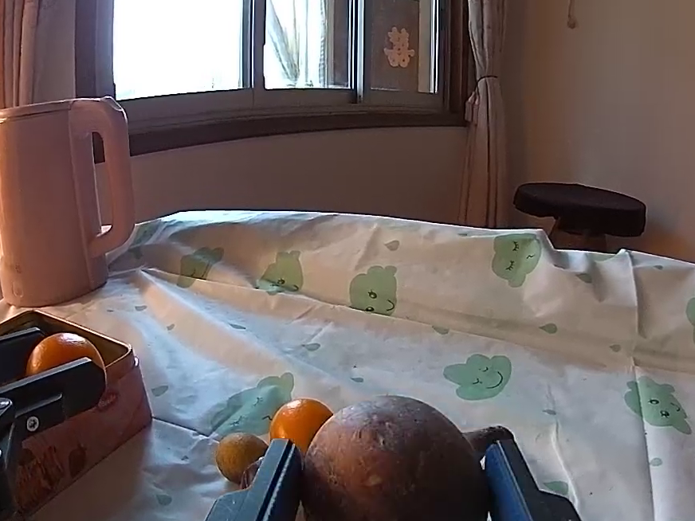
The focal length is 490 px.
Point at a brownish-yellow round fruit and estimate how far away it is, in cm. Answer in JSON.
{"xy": [394, 496], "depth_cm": 9.8}
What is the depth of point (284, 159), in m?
1.521
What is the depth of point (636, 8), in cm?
178.7
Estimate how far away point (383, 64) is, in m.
1.893
